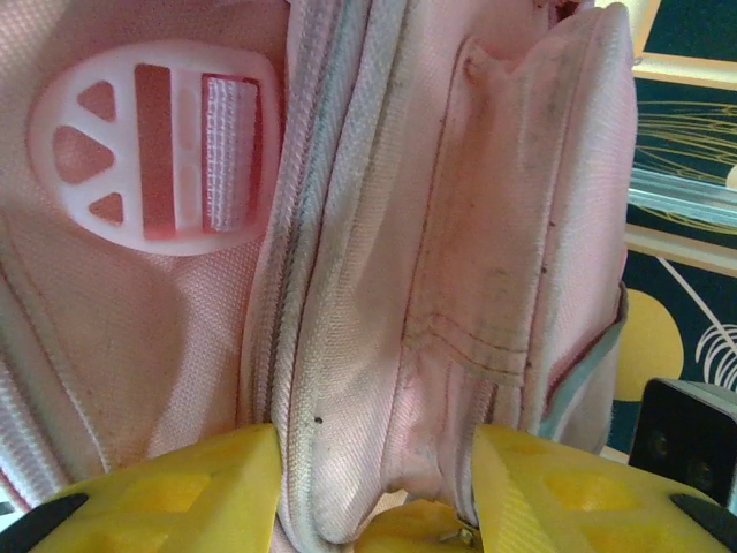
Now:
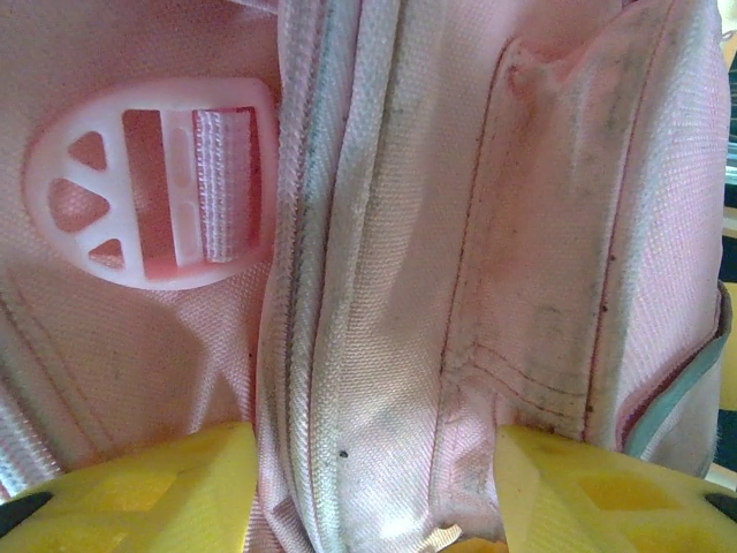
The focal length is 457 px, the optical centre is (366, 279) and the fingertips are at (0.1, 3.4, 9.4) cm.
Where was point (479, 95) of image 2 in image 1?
[443, 80]
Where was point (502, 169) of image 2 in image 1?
[461, 149]
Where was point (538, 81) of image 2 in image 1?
[489, 74]
